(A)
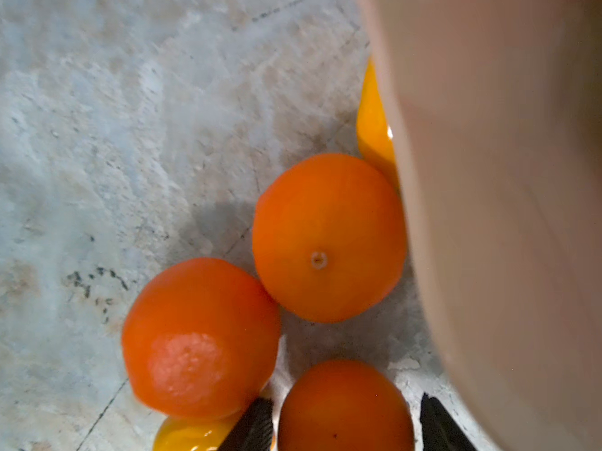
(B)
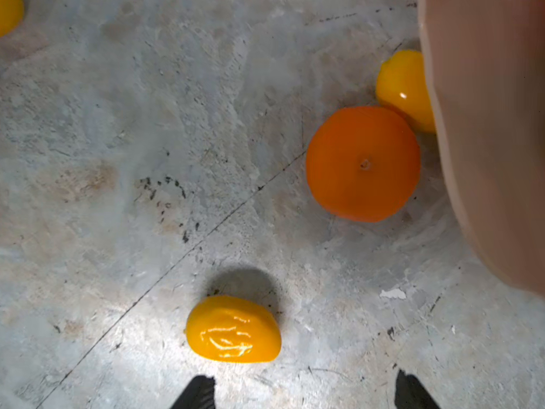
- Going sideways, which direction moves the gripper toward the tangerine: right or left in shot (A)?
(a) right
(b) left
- (b) left
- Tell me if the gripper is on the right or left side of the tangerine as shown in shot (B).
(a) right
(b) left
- (b) left
